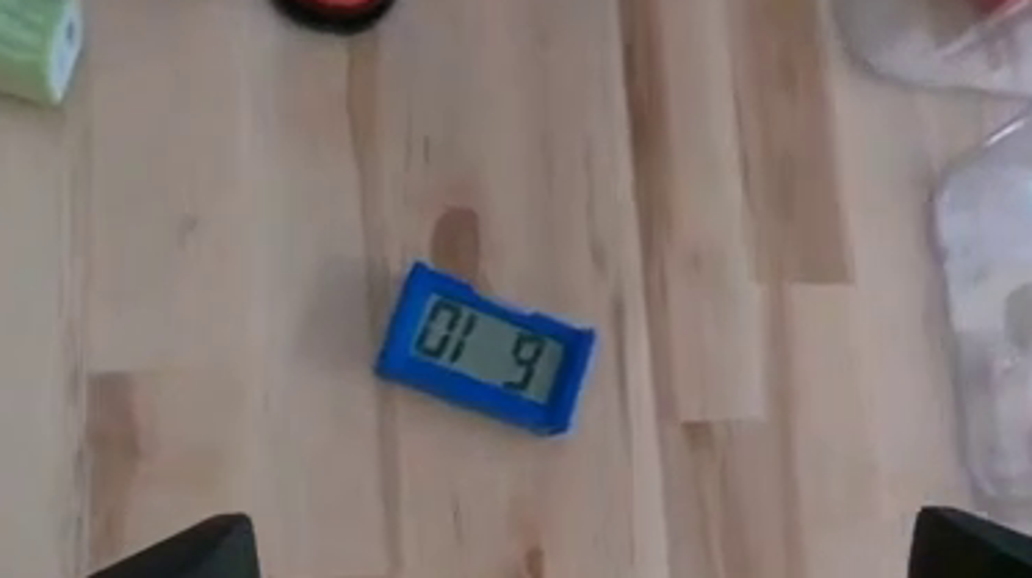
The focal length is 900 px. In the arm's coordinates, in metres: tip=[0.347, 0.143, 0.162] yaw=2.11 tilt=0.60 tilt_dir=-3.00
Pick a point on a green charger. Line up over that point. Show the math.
Green charger: pixel (6, 20)
Going straight down, the gripper lands at: (411, 552)
Gap right in the picture ≈ -0.116 m
Gap up in the picture ≈ 0.137 m
Picture right, in the arm's axes = (cos(yaw), sin(yaw)) = (cos(2.11), sin(2.11)) = (-0.513, 0.858)
Picture up, in the arm's axes = (-sin(yaw), cos(yaw)) = (-0.858, -0.513)
Move = gap right × picture right + gap up × picture up = -0.116 × (-0.513, 0.858) + 0.137 × (-0.858, -0.513) = (-0.058, -0.170) m
Goal = tip + move = (0.347, 0.143) + (-0.058, -0.170) = (0.289, -0.027) m
Distance to move = √((-0.058)² + (-0.170)²) = 0.180 m
Lined up before the move (within 0.02 m)? 0.180 ≥ 0.02, so no
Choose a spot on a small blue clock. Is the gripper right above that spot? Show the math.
Small blue clock: pixel (488, 349)
Going straight down, the gripper lands at: (411, 552)
Gap right in the picture ≈ 0.021 m
Gap up in the picture ≈ 0.062 m
Picture right, in the arm's axes = (cos(yaw), sin(yaw)) = (cos(2.11), sin(2.11)) = (-0.513, 0.858)
Picture up, in the arm's axes = (-sin(yaw), cos(yaw)) = (-0.858, -0.513)
Move = gap right × picture right + gap up × picture up = 0.021 × (-0.513, 0.858) + 0.062 × (-0.858, -0.513) = (-0.064, -0.014) m
Goal = tip + move = (0.347, 0.143) + (-0.064, -0.014) = (0.283, 0.129) m
Distance to move = √((-0.064)² + (-0.014)²) = 0.066 m
Lined up (within 0.02 m)? 0.066 ≥ 0.02, so no
